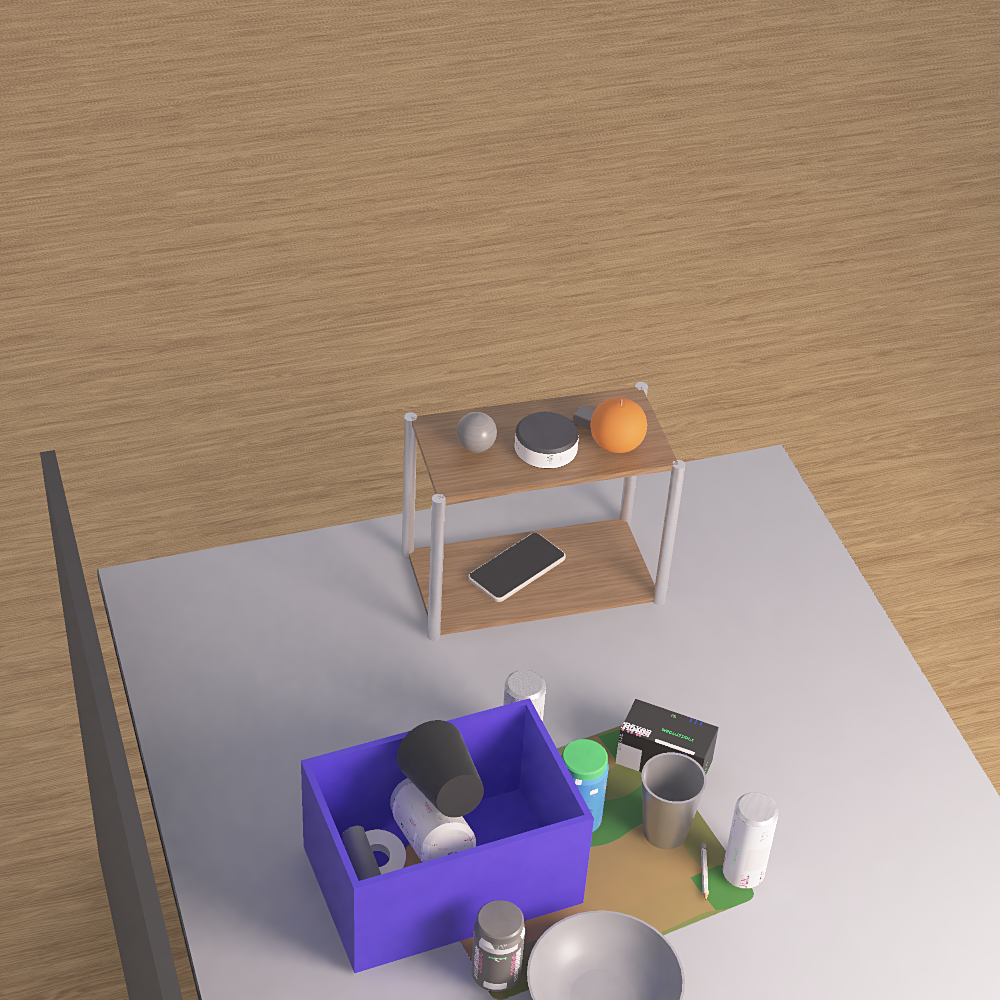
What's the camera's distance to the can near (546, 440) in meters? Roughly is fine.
around 2.7 m
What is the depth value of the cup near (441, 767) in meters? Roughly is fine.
around 2.4 m
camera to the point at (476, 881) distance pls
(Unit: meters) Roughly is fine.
around 2.4 m
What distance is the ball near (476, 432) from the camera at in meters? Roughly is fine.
around 2.7 m
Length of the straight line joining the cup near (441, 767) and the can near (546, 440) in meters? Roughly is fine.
around 0.5 m
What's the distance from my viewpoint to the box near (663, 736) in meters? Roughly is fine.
around 2.6 m
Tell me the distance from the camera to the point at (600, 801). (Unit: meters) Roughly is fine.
around 2.5 m
